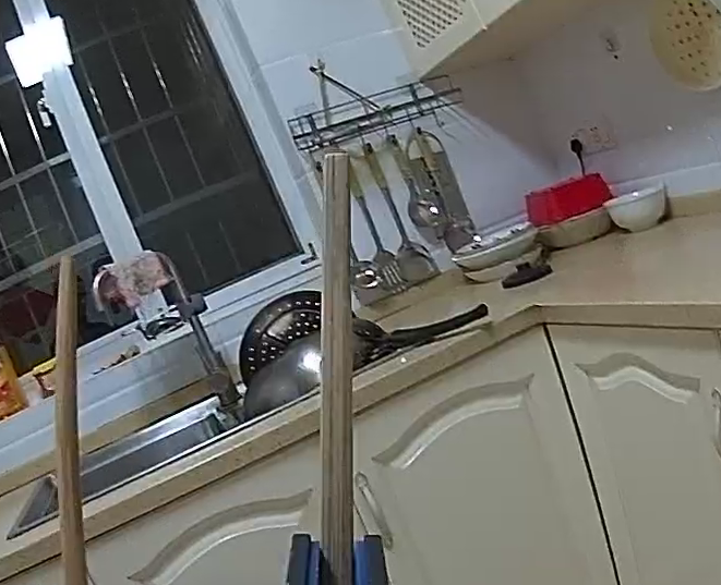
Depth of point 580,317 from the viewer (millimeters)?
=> Estimated at 1030 mm.
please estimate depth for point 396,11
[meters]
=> Roughly 1.649 m.
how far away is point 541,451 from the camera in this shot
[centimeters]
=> Roughly 114.1 cm from the viewpoint.
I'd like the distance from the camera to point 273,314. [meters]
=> 1.360 m from the camera.
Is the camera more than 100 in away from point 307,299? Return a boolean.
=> False
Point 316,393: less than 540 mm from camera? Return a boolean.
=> False
